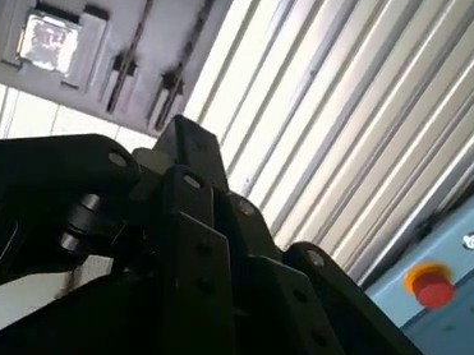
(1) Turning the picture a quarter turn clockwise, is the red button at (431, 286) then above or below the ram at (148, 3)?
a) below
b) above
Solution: a) below
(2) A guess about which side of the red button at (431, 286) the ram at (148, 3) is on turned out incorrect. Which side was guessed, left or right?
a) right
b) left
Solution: a) right
